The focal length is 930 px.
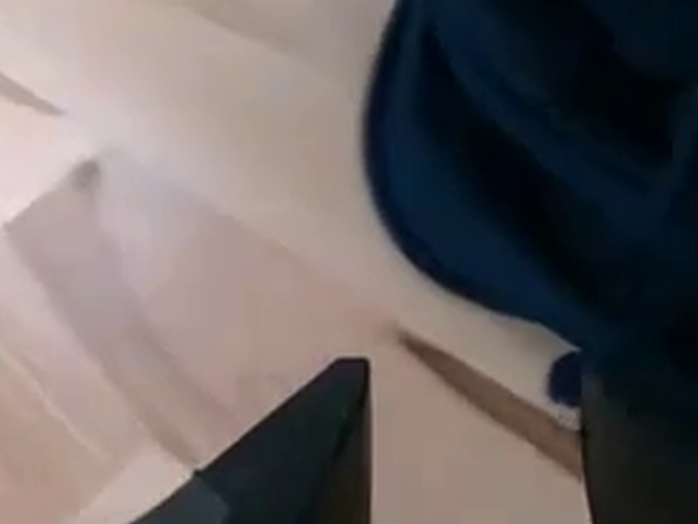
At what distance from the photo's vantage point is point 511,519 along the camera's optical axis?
0.139 meters

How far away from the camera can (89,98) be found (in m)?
0.234

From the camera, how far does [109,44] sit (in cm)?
24.8

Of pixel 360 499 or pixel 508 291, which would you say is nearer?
pixel 360 499

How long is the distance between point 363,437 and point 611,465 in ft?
0.081

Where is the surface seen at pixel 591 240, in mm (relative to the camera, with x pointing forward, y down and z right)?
(152, -4, 41)

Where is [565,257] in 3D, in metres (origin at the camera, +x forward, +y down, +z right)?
(0.159, -0.001, 0.038)

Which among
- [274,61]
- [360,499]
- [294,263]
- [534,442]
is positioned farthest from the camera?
[274,61]

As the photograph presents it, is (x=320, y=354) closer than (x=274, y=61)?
Yes

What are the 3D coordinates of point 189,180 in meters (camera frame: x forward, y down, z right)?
(0.205, -0.018, -0.035)

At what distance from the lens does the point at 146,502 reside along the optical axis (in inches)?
6.21

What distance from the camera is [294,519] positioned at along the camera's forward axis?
6.7 cm

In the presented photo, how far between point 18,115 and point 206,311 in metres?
0.092

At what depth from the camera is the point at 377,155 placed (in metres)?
0.194

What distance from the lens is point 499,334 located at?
0.160 m

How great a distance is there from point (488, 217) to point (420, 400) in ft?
0.121

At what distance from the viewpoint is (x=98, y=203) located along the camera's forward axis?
0.683 ft

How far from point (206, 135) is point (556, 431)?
0.360 ft

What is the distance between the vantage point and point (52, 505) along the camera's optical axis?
0.532 ft

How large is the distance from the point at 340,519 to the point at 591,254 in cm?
9.0

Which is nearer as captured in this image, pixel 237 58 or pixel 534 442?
pixel 534 442

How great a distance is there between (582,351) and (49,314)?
107mm

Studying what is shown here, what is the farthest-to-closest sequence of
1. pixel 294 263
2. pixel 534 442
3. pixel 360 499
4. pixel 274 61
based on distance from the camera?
1. pixel 274 61
2. pixel 294 263
3. pixel 534 442
4. pixel 360 499
